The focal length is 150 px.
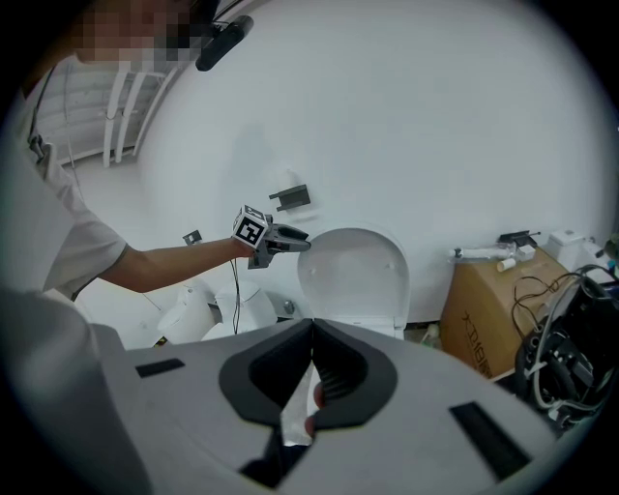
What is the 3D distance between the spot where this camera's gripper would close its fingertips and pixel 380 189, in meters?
0.65

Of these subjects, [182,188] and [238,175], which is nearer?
[238,175]

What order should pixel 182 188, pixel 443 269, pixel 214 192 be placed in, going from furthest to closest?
pixel 182 188 > pixel 214 192 > pixel 443 269

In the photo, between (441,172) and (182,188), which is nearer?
(441,172)

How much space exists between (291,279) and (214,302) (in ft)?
4.82

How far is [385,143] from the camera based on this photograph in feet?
1.62

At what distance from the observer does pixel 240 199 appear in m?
0.83

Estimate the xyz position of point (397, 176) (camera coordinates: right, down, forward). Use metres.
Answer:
(0.357, -0.310, 0.541)

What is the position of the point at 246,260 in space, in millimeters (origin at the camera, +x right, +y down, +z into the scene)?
(-522, 92, 1068)

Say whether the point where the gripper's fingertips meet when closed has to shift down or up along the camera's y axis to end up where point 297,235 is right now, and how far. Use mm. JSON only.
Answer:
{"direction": "up", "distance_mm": 92}

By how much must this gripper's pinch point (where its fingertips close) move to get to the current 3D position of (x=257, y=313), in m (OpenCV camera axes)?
(-0.348, 0.360, 0.744)

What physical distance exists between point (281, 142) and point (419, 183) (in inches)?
25.93

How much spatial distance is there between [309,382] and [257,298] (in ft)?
1.93

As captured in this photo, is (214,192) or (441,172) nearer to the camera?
(441,172)

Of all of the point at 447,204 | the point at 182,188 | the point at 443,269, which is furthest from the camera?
the point at 182,188

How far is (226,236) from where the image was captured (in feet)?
3.36

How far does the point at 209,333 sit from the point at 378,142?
145.6 cm

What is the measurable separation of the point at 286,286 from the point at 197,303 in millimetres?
1132

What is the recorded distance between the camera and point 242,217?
0.956 feet

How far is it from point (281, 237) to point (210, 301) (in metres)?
2.09

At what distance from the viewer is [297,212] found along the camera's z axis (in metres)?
0.76

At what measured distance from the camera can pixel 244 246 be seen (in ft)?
1.11

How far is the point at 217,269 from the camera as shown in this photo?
1283mm

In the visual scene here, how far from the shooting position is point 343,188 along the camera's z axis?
25.06 inches

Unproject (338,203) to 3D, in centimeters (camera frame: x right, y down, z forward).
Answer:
(11.6, -21.6, 67.7)

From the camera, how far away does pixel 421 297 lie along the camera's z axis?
756 mm

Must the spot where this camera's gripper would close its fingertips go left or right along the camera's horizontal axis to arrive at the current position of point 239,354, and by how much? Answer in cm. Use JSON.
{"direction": "left", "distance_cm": 2.9}
